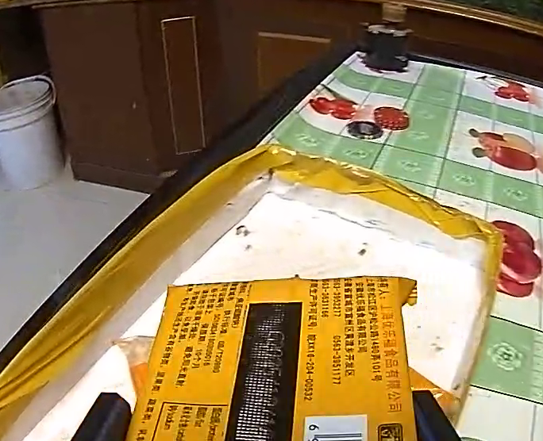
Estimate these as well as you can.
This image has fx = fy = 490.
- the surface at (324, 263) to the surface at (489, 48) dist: 113.3 centimeters
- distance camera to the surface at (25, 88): 173.4 centimeters
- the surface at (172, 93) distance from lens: 153.2 centimeters
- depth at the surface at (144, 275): 27.7 centimeters
